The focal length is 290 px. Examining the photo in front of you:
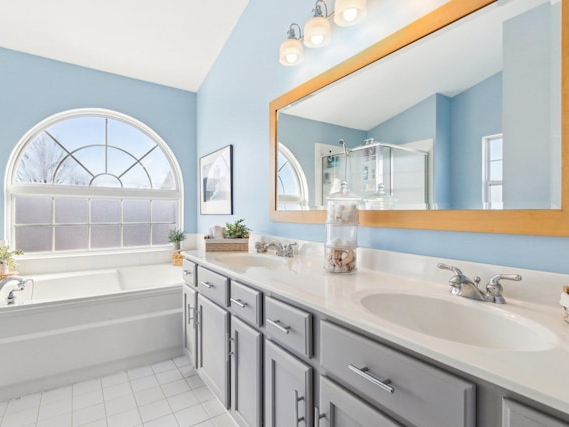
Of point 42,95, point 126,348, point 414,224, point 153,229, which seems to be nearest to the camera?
point 414,224

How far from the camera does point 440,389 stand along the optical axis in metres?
0.62

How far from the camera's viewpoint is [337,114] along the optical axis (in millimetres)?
1600

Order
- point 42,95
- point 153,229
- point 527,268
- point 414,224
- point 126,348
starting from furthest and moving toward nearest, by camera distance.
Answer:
point 153,229
point 42,95
point 126,348
point 414,224
point 527,268

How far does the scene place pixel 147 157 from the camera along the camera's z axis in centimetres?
329

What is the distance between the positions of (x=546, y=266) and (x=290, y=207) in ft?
4.32

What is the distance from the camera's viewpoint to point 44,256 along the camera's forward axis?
2.75m

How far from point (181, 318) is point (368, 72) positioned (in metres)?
2.19

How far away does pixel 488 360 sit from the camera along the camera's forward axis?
1.86 feet

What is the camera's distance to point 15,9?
2189 millimetres

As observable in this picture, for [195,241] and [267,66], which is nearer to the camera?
[267,66]

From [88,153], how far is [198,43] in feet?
5.32

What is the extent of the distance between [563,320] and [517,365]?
1.14 feet

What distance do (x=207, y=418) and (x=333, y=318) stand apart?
132cm

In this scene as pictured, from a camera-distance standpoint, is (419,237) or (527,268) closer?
(527,268)

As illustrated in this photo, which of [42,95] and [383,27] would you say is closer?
[383,27]

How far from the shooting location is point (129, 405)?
5.74ft

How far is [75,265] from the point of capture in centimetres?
284

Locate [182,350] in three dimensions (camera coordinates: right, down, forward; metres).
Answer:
(-0.85, 1.13, 2.35)

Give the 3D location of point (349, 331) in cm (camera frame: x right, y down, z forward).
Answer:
(18, 33, 83)

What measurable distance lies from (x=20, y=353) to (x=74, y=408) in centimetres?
52

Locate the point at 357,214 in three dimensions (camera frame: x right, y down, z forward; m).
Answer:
(0.34, 0.00, 1.38)

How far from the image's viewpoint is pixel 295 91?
6.21 ft
